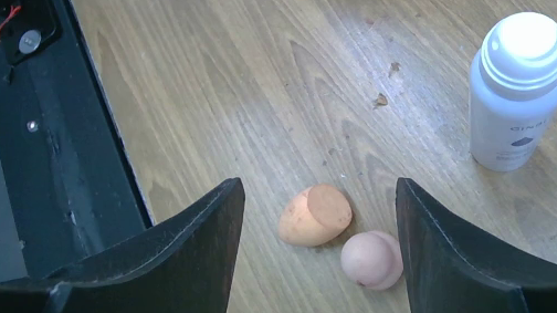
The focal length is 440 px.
Q1. Along the image's horizontal, which way should someone push the white bottle at pixel [521, 69] to move it toward the peach egg-shaped sponge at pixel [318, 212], right or left? Format: JSON
A1. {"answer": "left"}

Q2. Would the left arm have the shorter reach to the white bottle at pixel [521, 69], if arms stood at the photo's left and right edges? Format: JSON
A2. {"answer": "no"}

Q3. Ranking the objects by how close they appear to the image's bottom edge, closest first, does the white bottle at pixel [521, 69] rank above the peach egg-shaped sponge? Format: JSON
A3. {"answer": "no"}

Q4. If paint floods the photo upward from the bottom, does the white bottle at pixel [521, 69] stay clear of it longer than the peach egg-shaped sponge? Format: JSON
A4. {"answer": "yes"}

